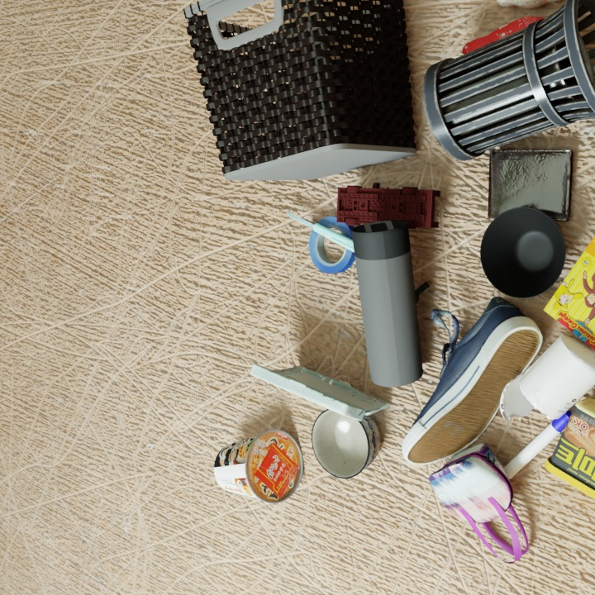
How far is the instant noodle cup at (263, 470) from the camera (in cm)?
133.0
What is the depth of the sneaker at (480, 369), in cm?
111.6
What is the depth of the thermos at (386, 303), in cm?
112.6
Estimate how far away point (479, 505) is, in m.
1.079
